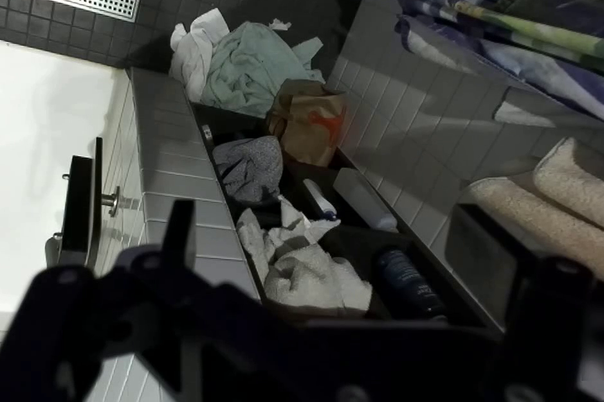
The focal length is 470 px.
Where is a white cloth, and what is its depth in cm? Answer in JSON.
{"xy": [192, 44], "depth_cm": 131.7}
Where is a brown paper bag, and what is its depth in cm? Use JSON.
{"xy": [306, 113], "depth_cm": 121.6}
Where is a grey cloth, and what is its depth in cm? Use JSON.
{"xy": [249, 157], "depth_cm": 104.4}
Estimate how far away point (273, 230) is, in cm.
83.4
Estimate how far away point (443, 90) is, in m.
1.032
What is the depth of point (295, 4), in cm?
136.2
